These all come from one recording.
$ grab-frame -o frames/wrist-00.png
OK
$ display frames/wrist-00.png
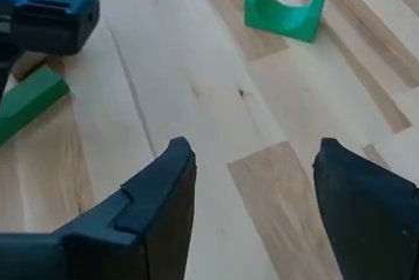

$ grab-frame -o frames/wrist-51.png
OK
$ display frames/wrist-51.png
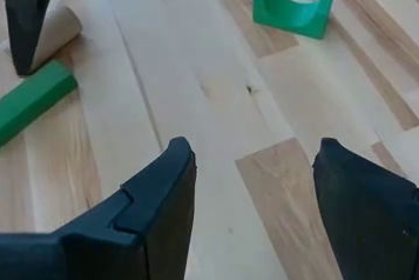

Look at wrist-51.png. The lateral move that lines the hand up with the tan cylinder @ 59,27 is 137 mm to the left.
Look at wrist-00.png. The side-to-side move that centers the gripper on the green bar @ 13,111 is 155 mm to the left.
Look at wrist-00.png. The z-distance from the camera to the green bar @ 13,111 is 266 mm.
